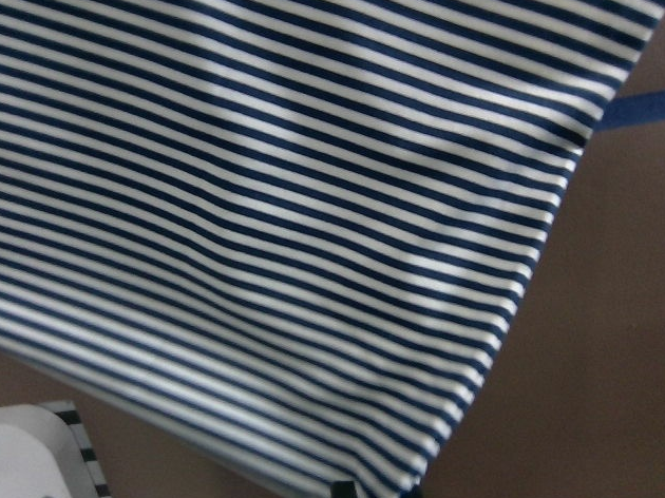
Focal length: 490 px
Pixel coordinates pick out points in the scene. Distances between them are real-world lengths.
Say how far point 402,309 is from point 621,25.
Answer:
0.122 meters
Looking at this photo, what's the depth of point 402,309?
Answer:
0.183 meters
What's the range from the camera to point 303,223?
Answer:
0.181 meters
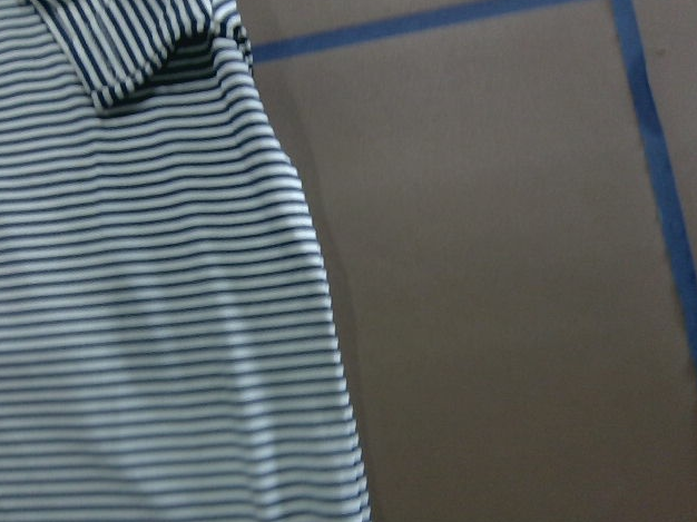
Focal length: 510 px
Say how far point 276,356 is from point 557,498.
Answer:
0.135 meters
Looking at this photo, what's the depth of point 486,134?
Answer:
0.236 meters
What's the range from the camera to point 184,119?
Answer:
0.249 meters
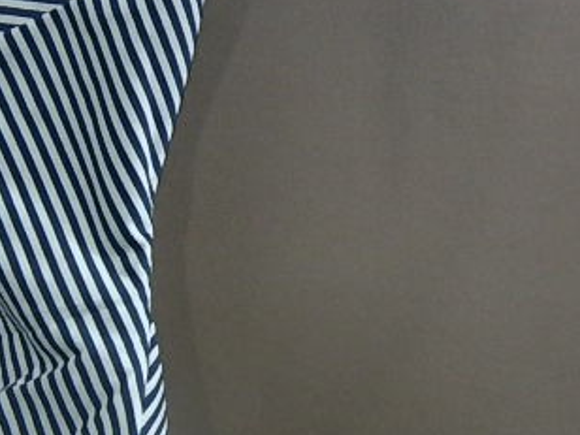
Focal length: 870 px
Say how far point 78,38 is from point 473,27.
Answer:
0.146 meters
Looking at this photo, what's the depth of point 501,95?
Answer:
0.320 meters
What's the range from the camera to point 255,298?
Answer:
0.328 meters
